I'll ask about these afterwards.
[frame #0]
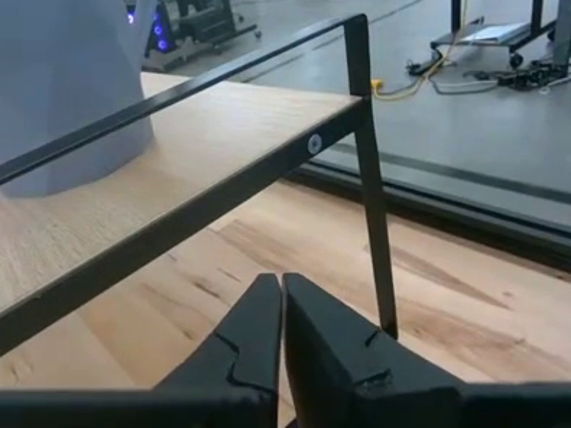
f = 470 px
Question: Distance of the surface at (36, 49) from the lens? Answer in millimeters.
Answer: 142 mm.

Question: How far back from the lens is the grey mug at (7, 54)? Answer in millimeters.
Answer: 139 mm.

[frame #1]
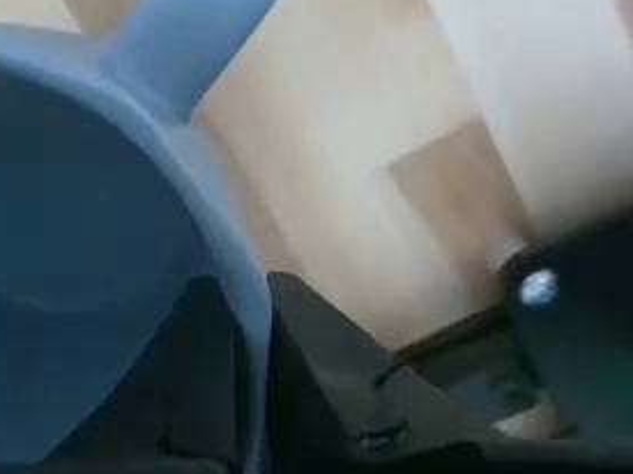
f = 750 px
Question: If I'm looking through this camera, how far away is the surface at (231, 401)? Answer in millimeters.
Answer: 71 mm.

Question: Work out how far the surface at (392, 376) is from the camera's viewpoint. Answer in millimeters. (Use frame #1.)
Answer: 77 mm.

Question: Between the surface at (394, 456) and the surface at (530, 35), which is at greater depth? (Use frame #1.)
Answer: The surface at (530, 35).

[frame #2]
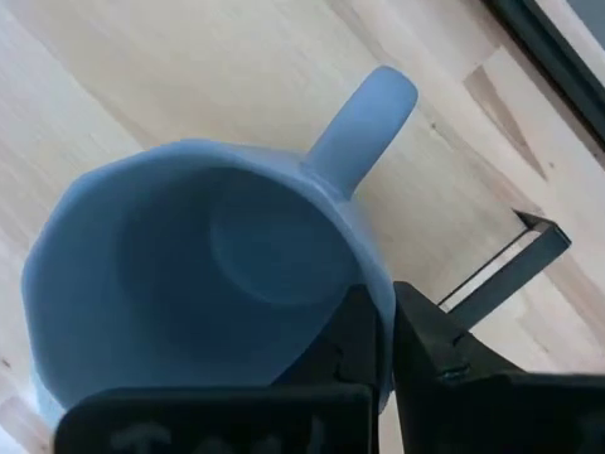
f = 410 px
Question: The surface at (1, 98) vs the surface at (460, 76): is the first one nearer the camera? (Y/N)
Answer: N.

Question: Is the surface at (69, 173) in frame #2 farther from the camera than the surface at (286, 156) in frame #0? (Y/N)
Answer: Y.

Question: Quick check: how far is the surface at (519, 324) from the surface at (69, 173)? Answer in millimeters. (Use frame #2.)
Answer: 414 mm.

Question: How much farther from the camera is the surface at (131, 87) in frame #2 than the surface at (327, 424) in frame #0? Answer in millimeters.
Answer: 281 mm.

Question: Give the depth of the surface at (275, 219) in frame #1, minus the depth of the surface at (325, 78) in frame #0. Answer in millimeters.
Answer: -3146 mm.

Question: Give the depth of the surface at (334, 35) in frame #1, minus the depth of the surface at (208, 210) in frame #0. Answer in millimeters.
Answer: 57 mm.

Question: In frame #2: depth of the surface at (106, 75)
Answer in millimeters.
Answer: 354 mm.

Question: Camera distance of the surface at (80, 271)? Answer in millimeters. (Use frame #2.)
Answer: 110 mm.

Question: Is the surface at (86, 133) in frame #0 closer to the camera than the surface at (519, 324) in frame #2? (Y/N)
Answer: Y.

